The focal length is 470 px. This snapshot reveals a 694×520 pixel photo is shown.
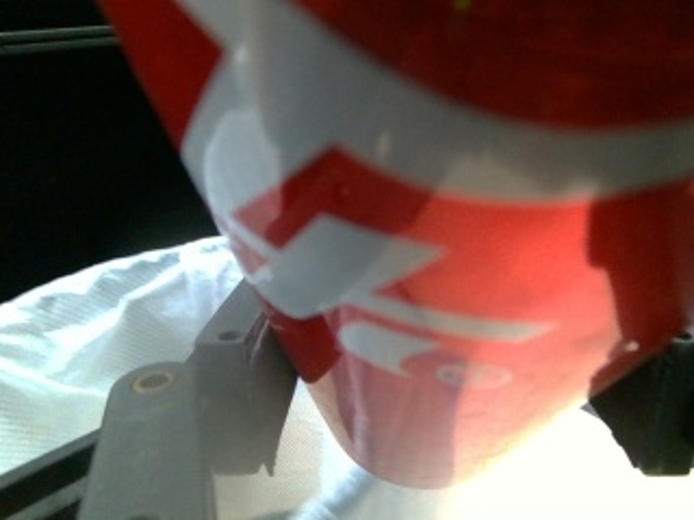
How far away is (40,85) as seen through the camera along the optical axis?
105.4 centimetres

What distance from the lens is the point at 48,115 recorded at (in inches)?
42.45

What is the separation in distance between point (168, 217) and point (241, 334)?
1.329 metres

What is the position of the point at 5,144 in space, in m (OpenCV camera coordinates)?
(-0.708, -0.243, 1.045)

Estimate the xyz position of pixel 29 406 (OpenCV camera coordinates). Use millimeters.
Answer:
(-172, 80, 271)

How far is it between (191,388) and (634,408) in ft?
0.230

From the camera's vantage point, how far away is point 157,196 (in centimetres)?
128.2

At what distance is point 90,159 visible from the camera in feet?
3.789

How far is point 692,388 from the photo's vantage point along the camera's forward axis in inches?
2.68

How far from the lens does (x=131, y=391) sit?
0.221 ft

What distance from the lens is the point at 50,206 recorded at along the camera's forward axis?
113.3 cm

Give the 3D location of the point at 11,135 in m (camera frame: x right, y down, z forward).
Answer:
(-0.698, -0.262, 1.048)

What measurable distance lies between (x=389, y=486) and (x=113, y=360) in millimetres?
219

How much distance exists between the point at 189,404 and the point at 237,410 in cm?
1.3

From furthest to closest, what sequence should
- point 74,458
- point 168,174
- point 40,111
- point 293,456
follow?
point 168,174
point 40,111
point 293,456
point 74,458

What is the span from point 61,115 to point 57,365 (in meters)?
1.006

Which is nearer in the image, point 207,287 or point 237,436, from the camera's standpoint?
point 237,436

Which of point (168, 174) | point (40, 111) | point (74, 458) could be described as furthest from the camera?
point (168, 174)

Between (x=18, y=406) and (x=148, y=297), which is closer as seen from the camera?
(x=18, y=406)

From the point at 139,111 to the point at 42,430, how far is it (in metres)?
1.079

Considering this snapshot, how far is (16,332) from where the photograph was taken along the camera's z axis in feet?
0.887

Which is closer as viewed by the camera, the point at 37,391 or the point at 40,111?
the point at 37,391

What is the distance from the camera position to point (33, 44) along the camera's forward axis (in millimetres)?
1031
